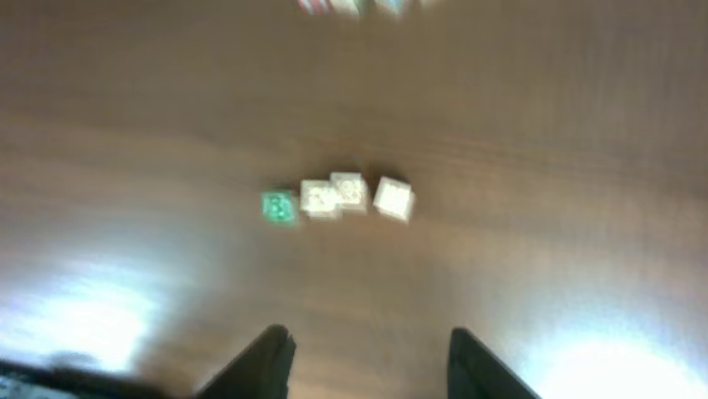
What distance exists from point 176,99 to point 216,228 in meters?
0.159

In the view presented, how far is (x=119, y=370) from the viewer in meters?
0.498

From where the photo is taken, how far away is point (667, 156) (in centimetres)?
38.6

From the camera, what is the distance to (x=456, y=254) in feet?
1.391

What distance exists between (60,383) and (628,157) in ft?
2.318

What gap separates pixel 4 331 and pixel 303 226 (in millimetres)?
420

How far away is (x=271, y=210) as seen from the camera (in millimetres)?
433

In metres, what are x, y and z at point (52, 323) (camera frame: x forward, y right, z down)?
(0.513, -0.376, 0.155)

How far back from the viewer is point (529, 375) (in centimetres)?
41.4

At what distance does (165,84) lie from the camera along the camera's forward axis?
478 mm

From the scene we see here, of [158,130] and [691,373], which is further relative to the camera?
[158,130]

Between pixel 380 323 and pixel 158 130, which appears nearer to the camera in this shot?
pixel 380 323

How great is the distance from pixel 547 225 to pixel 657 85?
0.568 ft

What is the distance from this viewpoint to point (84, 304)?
504 millimetres

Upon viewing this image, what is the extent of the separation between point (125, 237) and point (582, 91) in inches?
21.14

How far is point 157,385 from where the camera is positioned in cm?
49.0

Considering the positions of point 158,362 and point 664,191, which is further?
point 158,362

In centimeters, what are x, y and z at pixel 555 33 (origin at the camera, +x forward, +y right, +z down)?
(40.2, 20.5, -16.9)

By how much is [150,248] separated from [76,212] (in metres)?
0.109

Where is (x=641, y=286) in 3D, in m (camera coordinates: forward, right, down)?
(0.393, 0.288, 0.087)

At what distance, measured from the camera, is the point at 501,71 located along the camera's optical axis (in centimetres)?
41.2
